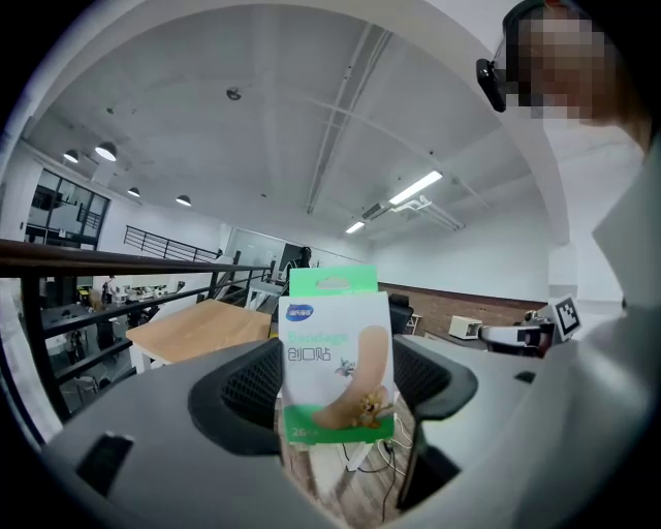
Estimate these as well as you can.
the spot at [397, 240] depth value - 499.4 cm
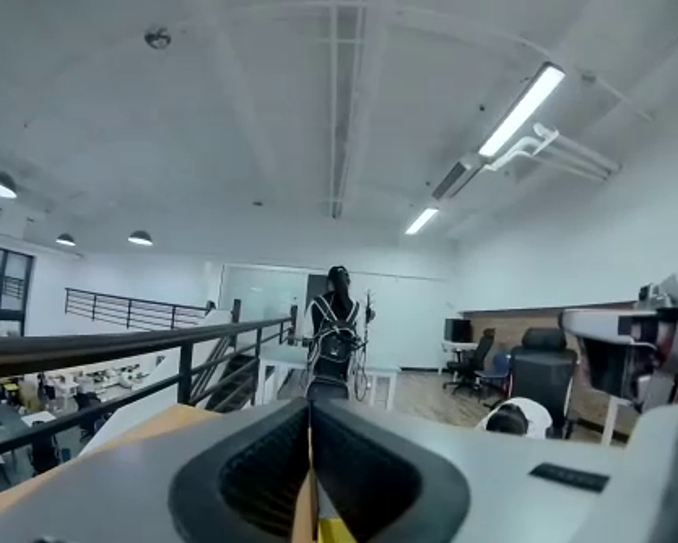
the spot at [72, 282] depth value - 483.8 cm
